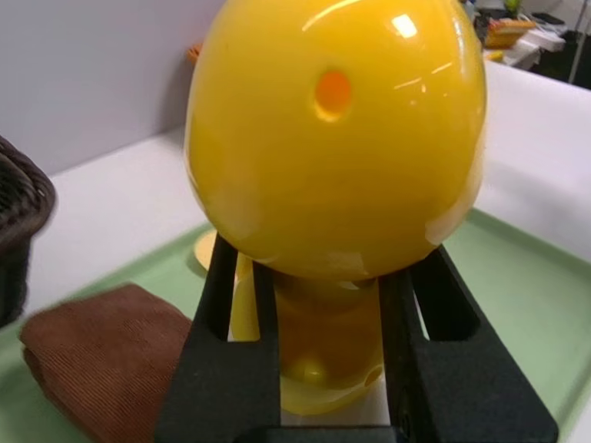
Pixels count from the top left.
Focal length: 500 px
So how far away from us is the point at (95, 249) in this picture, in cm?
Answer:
About 37.8 centimeters from the camera.
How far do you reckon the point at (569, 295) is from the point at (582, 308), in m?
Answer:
Around 0.012 meters, point to point.
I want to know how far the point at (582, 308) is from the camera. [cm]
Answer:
Roughly 36.4 centimeters from the viewpoint.
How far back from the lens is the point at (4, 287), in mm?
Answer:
268 millimeters, roughly.
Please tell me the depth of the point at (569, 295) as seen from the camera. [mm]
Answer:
About 372 millimeters.
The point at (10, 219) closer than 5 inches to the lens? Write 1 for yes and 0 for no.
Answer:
0
